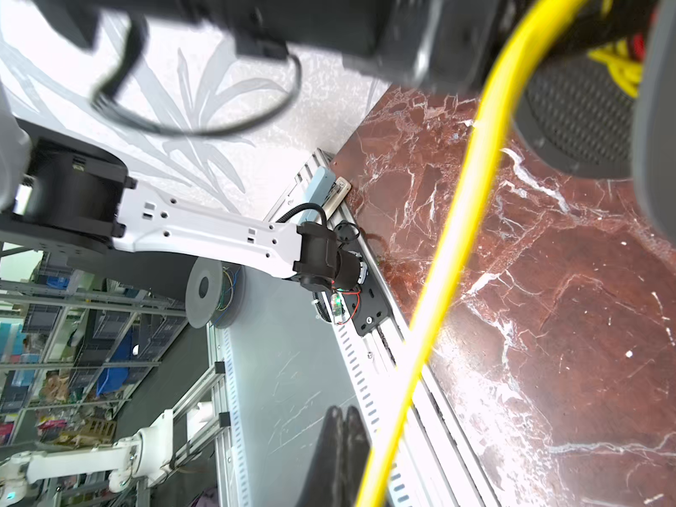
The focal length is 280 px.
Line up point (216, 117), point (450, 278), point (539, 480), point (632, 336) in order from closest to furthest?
point (450, 278) < point (632, 336) < point (539, 480) < point (216, 117)

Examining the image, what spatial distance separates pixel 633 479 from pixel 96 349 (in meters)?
3.837

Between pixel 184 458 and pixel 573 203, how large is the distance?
95.6cm

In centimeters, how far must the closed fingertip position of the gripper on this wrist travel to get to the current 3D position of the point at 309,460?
47.8

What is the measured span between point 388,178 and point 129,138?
485 millimetres

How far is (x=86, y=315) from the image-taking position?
9.129 feet

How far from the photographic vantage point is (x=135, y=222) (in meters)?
0.282

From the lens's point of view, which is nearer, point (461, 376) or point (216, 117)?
point (461, 376)

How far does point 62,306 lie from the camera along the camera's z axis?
7.524ft

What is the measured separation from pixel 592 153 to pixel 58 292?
3.141m

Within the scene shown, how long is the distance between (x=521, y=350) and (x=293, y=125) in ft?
1.835

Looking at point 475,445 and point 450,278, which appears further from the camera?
point 475,445

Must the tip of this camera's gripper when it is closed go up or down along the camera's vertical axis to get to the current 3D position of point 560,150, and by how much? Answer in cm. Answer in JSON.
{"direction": "up", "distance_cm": 9.7}

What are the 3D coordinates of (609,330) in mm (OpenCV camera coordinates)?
(259, 68, 271)

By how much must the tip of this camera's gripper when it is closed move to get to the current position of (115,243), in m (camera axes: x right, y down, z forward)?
(-0.214, -0.060, 0.181)

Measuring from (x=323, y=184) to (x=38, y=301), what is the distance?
2852mm

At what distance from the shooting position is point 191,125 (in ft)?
1.820

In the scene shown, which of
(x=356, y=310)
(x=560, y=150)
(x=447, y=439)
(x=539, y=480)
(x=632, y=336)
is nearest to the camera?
(x=560, y=150)

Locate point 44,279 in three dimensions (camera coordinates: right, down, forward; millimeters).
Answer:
(-2243, 181, 2183)

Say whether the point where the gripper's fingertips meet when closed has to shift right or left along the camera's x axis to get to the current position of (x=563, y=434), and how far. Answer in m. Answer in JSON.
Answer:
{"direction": "right", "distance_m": 0.221}

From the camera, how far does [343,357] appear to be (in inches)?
18.92

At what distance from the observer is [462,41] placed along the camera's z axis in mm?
61

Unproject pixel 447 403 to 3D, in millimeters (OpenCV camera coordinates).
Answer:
(137, 176, 355)

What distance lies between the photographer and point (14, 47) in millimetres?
405

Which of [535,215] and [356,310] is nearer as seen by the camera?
[535,215]

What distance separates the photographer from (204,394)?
775 mm

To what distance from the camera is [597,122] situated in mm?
129
